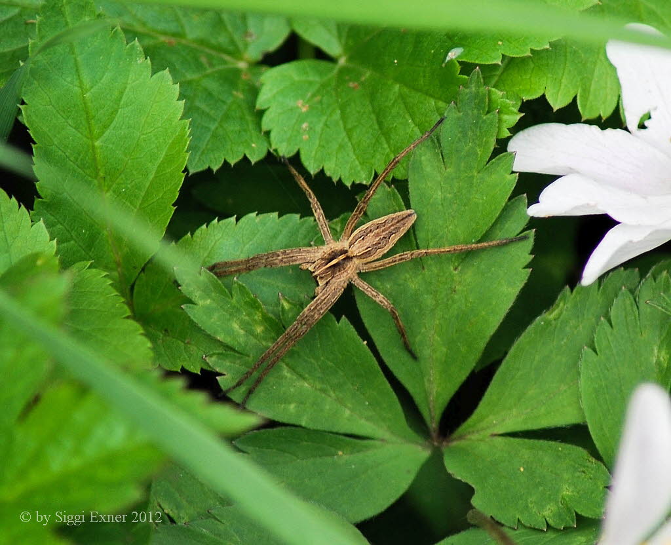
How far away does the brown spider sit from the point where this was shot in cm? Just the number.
10.7
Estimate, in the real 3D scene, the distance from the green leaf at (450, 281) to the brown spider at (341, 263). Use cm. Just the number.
1.3
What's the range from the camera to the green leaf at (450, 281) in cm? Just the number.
10.4
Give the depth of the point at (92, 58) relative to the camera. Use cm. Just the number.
10.3
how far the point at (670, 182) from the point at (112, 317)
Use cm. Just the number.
6.1
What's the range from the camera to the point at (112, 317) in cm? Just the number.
9.7
